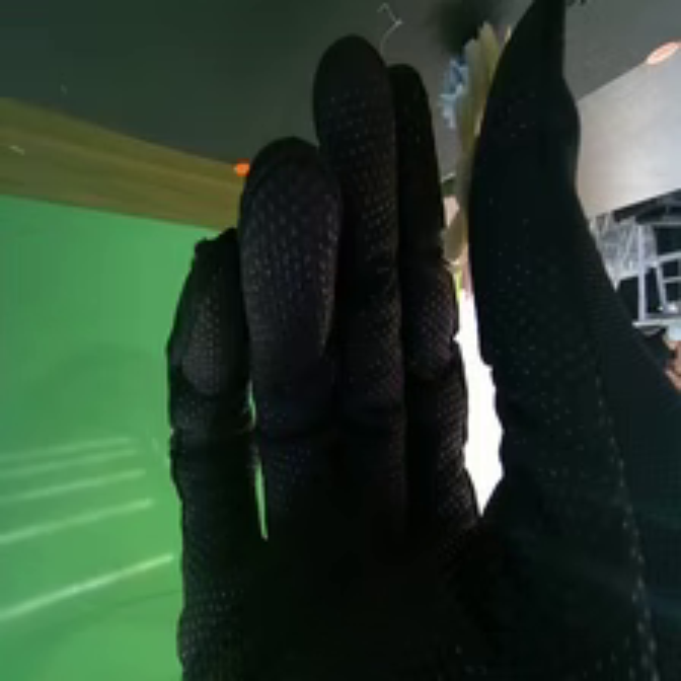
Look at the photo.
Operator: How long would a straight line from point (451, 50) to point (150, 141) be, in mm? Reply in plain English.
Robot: The distance from point (451, 50) to point (150, 141) is 199mm.
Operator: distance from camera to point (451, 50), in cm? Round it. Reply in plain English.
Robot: The depth of point (451, 50) is 18cm.
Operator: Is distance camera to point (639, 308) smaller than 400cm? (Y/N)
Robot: Y
